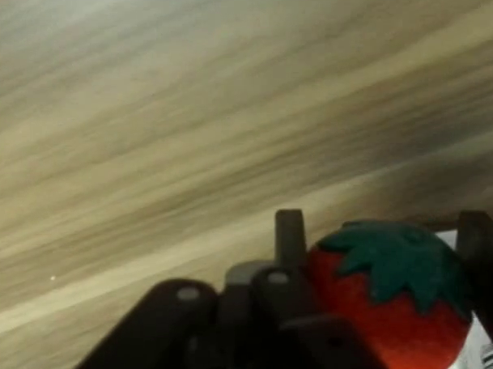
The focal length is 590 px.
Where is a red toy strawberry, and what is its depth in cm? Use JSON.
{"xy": [382, 266], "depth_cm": 15.1}
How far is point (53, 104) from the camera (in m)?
0.23
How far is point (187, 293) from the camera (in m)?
0.12
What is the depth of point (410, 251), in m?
0.16
